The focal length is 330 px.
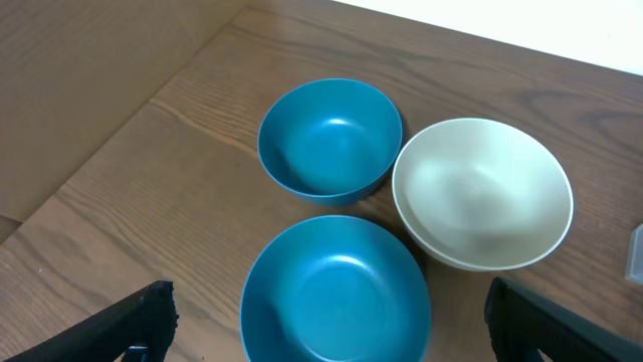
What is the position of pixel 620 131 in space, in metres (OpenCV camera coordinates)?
(0.369, -0.063, 0.402)

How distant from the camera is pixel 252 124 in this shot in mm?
484

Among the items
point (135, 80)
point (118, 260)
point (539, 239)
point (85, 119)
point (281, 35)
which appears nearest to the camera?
point (539, 239)

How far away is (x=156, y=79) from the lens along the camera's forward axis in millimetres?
537

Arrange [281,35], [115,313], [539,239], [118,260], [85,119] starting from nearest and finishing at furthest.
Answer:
[115,313] < [539,239] < [118,260] < [85,119] < [281,35]

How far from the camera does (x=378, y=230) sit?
0.317 metres

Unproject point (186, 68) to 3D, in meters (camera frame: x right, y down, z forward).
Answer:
(-0.240, -0.197, 0.565)

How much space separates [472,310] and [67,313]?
452 millimetres

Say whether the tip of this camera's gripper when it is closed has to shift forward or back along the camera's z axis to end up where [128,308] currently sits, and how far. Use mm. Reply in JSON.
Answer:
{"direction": "back", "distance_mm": 20}

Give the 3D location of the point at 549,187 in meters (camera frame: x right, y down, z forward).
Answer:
(0.227, 0.006, 0.326)

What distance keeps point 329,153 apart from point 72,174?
384 millimetres

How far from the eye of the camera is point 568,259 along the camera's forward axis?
0.338m

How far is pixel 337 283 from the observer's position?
1.149 ft

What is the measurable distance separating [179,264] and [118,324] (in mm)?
350

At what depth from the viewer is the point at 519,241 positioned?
333 mm

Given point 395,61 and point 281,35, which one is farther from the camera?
point 281,35

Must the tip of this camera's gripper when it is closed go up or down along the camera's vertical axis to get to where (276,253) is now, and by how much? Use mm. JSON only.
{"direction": "down", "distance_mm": 39}

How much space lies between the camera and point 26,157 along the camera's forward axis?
0.424 metres

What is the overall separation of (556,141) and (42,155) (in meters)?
0.676

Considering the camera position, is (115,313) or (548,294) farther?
(548,294)

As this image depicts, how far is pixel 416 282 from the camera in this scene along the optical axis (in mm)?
292

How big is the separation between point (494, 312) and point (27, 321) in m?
0.504

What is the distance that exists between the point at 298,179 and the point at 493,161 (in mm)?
237

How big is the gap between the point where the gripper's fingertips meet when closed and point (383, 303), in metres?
0.261

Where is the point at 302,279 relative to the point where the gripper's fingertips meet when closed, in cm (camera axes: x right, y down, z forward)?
(-2.2, 7.2, 25.9)

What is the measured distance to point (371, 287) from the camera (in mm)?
343

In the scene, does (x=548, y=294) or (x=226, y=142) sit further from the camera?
(x=226, y=142)
